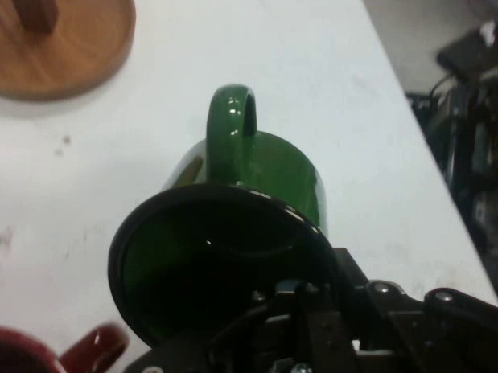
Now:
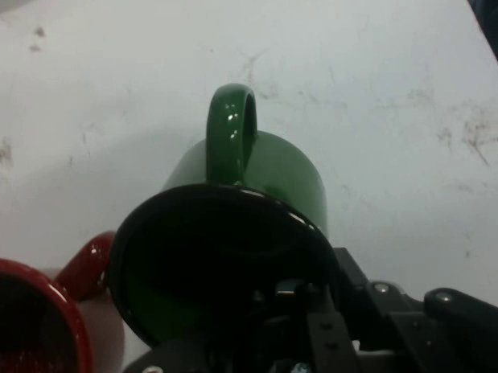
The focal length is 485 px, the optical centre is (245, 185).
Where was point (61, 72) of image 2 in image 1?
[78, 176]
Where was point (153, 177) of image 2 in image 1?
hidden
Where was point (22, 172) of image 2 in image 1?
[17, 260]
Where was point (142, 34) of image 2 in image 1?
[158, 156]
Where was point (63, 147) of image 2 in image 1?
[62, 242]
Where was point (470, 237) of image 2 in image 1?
out of view
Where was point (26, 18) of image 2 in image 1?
[58, 127]
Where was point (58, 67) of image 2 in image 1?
[76, 172]
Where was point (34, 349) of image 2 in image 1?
out of view
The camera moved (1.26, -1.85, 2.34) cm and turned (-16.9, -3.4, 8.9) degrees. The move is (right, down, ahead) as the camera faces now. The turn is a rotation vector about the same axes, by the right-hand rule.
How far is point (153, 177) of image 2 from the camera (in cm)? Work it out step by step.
Same point in image 1: hidden, so can't triangulate
Estimated depth ≈ 30.9 cm
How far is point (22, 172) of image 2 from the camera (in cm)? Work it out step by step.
Same point in image 1: (17, 260)
Lens distortion: small
Corrected for the turn = (17, 260) rotated by (16.9, 3.4, -8.9) degrees = (56, 147)
Parallax in x = 56 − 22 = 34 px
Pixels from centre = 56 − 245 = -189 px
Depth = (focal length × move right − pixels from centre × move ahead) / parallax = (485 × 1.26 − (-189) × 2.34) / 34 = (611.1 − (-442.26)) / 34 = 1053.36 / 34 = 31.0 cm
